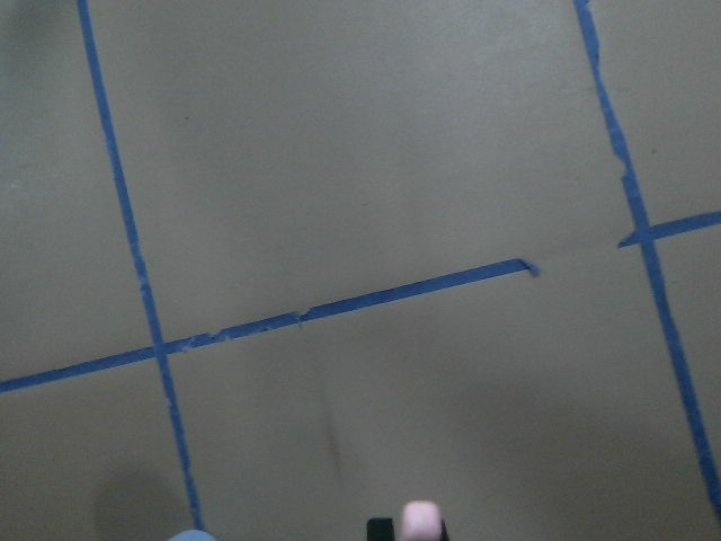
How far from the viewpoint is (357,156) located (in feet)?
1.368

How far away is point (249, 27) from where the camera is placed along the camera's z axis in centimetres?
43.6

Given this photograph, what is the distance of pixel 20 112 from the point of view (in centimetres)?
47.6

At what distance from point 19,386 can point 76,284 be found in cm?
10.9

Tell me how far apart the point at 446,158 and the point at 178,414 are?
0.307 m

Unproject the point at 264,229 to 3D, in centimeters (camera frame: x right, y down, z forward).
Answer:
(-8.1, -3.3, 43.1)

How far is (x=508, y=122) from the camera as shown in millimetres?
395

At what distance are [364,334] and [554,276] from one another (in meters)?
0.151

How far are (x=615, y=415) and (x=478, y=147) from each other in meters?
0.222

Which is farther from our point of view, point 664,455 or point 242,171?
point 242,171

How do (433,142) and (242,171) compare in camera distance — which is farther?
(242,171)

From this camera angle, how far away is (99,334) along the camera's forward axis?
45.8cm

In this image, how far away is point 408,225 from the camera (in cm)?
40.9

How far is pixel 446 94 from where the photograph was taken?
1.327ft

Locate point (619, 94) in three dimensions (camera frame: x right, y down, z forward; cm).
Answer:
(18.8, -12.8, 38.1)

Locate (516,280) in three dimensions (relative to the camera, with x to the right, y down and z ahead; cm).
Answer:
(11.6, 0.8, 39.3)

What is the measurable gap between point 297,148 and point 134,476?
0.314m

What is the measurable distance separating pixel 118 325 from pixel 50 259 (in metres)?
0.091

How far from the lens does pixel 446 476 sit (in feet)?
1.313

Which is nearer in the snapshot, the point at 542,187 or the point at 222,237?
the point at 542,187

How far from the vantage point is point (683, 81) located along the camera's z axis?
0.372 meters
